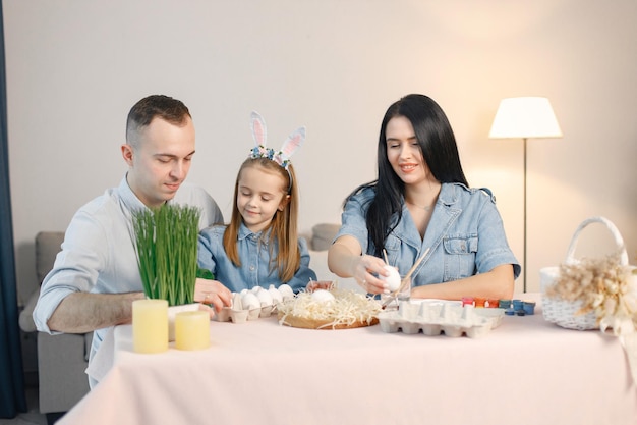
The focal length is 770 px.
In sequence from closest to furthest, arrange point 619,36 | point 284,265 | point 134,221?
point 134,221 < point 284,265 < point 619,36

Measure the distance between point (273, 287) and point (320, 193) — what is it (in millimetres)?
2676

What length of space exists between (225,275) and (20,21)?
264 centimetres

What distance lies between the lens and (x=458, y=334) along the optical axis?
163cm

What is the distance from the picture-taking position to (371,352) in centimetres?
155

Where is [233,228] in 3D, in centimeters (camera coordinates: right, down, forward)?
(-26, 5, 232)

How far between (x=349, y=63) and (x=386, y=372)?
11.0 ft

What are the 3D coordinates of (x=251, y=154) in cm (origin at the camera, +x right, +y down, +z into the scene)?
(-21, -18, 236)

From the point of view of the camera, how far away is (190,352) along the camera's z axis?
1518mm

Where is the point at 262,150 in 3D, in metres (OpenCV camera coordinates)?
(-0.17, -0.19, 2.37)

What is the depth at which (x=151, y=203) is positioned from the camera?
2182mm

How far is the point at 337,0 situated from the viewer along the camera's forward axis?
4617 millimetres

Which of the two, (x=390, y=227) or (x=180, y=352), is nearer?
(x=180, y=352)

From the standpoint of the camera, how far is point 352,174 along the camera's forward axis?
4.69 meters

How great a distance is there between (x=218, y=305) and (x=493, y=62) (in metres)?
3.58

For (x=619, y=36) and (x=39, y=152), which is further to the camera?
(x=619, y=36)

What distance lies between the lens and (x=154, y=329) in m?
1.50

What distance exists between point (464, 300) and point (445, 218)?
1.46 ft

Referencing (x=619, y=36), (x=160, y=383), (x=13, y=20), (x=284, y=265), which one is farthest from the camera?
(x=619, y=36)

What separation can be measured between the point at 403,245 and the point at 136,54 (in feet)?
8.44

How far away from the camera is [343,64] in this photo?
4652mm

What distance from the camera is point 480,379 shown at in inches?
62.4

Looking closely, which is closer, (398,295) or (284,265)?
(398,295)
